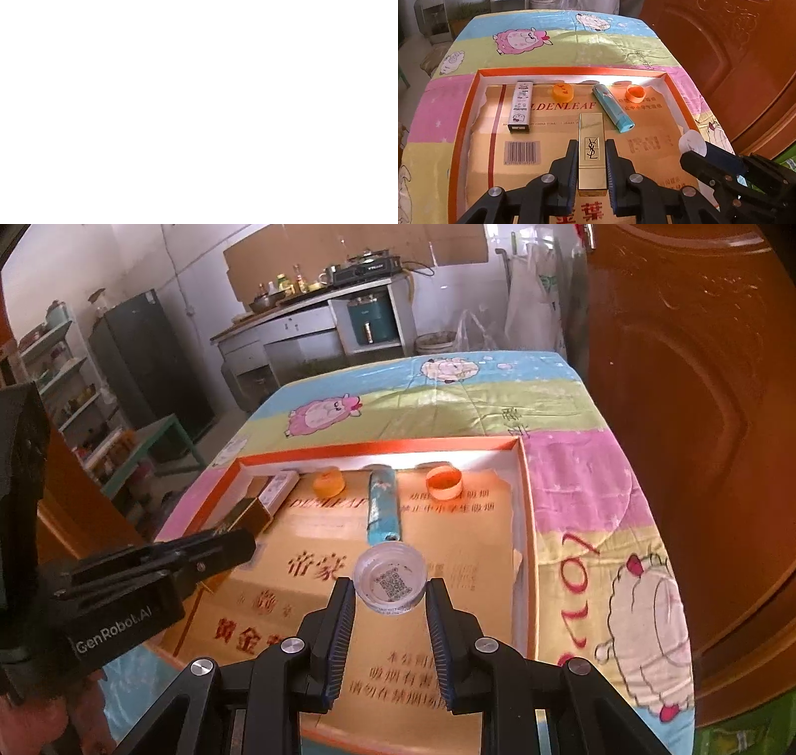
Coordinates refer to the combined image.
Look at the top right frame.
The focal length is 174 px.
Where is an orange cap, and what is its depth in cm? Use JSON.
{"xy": [563, 92], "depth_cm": 23.1}
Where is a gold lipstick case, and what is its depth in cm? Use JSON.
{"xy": [591, 151], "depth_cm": 11.0}
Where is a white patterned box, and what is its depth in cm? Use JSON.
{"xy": [521, 106], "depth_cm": 20.0}
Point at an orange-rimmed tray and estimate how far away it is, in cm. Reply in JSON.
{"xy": [468, 107], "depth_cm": 17.2}
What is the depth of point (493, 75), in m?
0.216
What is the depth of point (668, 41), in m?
0.728
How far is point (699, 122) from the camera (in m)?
0.263
